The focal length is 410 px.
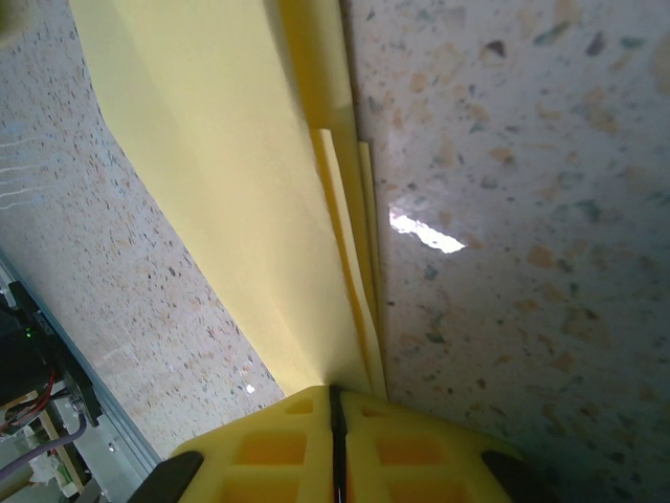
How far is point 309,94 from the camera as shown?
0.213ft

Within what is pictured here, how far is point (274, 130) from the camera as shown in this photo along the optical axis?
7.3cm

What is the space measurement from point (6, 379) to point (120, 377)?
194mm

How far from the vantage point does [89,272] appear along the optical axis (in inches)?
8.56

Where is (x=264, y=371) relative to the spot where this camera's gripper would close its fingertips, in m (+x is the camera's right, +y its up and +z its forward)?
(-0.022, 0.002, 0.022)

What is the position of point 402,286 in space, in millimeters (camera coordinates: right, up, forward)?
(11, -5, 68)

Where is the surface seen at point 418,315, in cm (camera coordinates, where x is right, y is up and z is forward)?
(1.3, -1.0, 6.8)

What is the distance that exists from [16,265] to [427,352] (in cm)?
51.1

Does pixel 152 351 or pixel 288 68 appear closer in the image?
pixel 288 68

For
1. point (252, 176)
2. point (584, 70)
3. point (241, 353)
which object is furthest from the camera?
point (241, 353)

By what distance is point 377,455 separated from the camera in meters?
0.062

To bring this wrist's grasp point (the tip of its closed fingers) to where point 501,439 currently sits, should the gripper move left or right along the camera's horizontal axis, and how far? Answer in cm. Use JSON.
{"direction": "right", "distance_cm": 2.5}

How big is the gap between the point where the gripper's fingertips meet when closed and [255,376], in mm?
37

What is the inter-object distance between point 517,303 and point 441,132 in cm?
2.5

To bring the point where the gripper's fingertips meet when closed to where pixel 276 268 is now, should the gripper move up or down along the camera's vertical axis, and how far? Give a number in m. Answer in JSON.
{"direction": "up", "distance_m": 0.032}

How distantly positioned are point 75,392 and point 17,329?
0.295ft

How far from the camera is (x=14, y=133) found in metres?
0.218

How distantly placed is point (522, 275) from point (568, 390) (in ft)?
0.056

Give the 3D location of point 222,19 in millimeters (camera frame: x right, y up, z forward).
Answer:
(-20, 41, 71)

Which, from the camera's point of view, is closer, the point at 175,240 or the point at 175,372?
the point at 175,240

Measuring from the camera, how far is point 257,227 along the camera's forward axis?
8.9 cm

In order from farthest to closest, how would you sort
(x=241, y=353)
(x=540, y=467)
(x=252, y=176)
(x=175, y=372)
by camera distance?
(x=175, y=372) → (x=241, y=353) → (x=252, y=176) → (x=540, y=467)

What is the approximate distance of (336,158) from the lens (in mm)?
65

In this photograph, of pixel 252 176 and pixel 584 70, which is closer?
pixel 584 70

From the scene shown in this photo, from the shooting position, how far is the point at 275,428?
0.070 m

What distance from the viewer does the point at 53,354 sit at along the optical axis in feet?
1.276

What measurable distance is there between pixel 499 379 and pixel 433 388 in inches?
0.53
